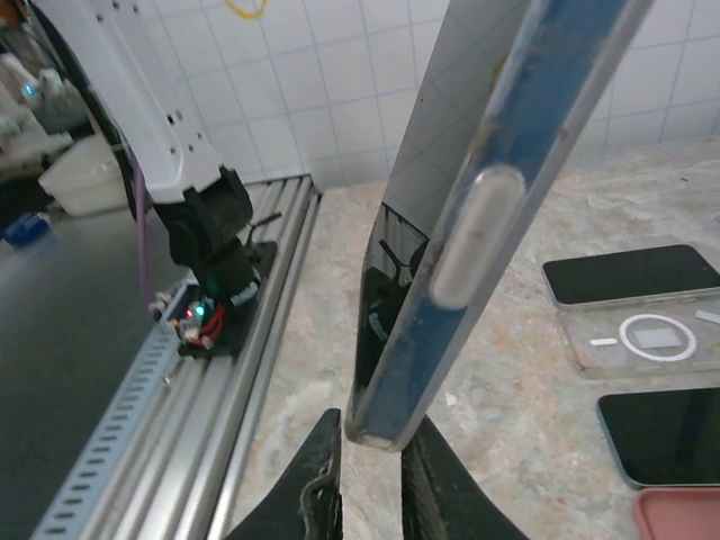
What's the z-distance of the spot at (435,464) from the camera (mm)? Number only.
68
How far into the scene is the pink case at (681,512), counting from the camera (mm)? Number only.
262
The spot at (585,487) from the pink case at (681,512), distance (mm)? Number only.
51
What's the camera's distance to the spot at (665,343) (mm)? Number only.
360
